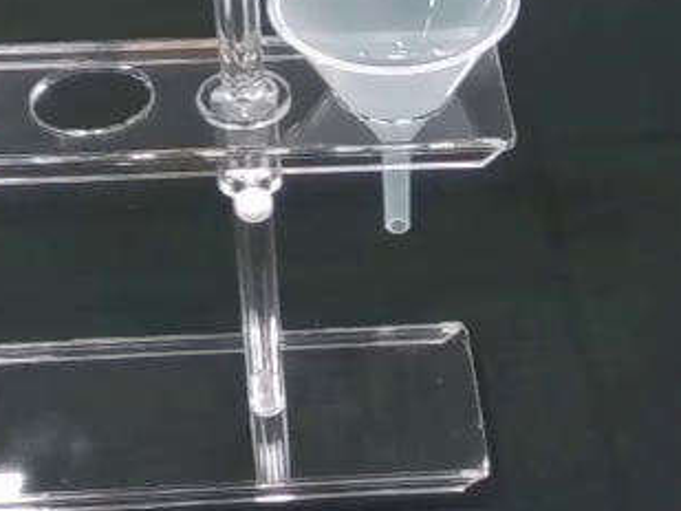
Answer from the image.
please estimate depth for the spot at pixel (316,252)
A) 152.4 cm B) 71.4 cm C) 33.4 cm

B

please estimate depth for the spot at pixel (483,366)
A) 110.0 cm B) 65.1 cm

B

please estimate depth for the spot at pixel (331,439)
A) 41.0 cm B) 93.1 cm C) 61.8 cm

C

